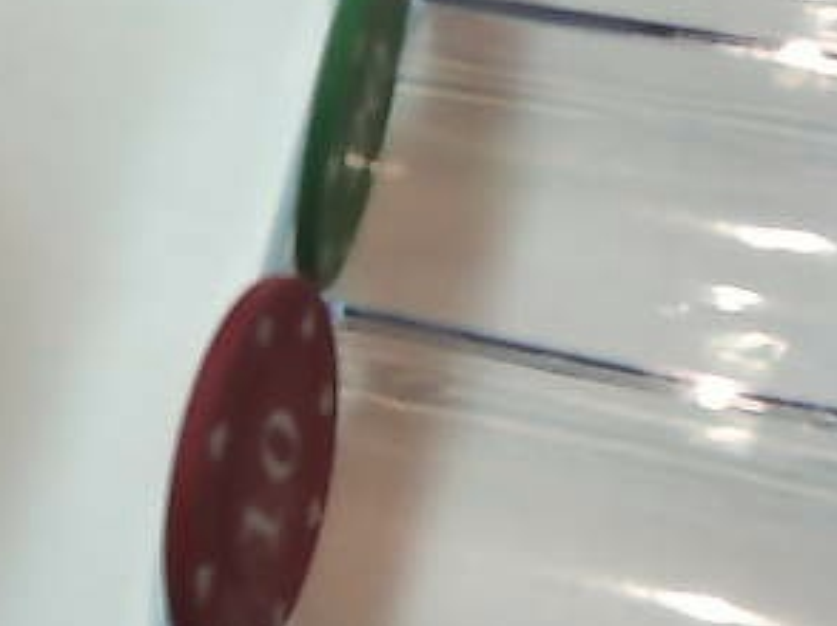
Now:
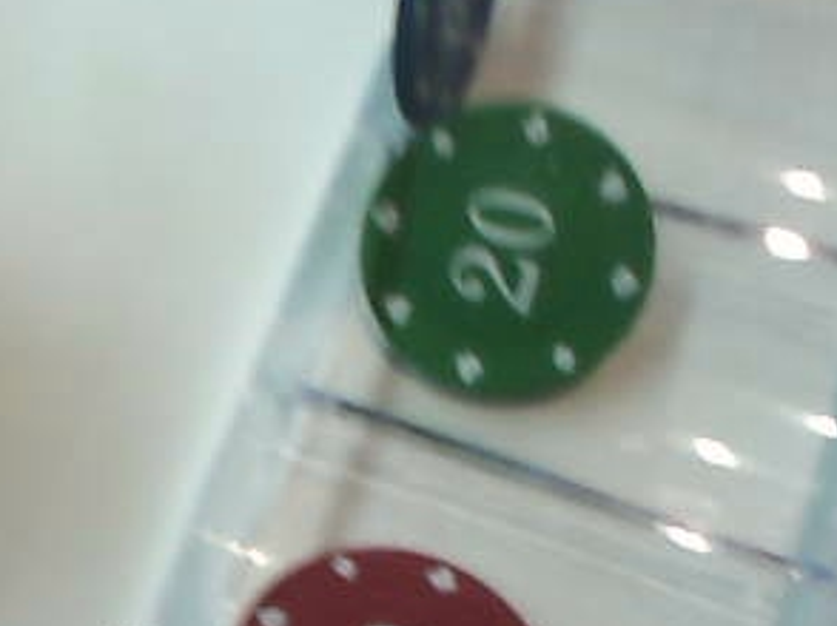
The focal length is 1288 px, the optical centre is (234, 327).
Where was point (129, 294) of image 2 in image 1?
[40, 170]
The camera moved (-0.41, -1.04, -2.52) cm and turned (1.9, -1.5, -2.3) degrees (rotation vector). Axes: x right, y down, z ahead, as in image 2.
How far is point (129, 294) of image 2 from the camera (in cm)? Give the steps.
Match in image 1: (40, 170)
Lens distortion: small
Corrected for the turn = (40, 170) rotated by (-1.9, 1.5, 2.3) degrees = (81, 207)
Shift in y = 207 - 294 = -87 px
Pixels from centre = 207 - 327 = -120 px
Depth = (focal length * move down - pixels from centre * move ahead) / shift = (1288 * (-1.04) - (-120) * (-2.52)) / (-87) = (-1339.52 - 302.4) / (-87) = -1641.92 / (-87) = 18.9 cm
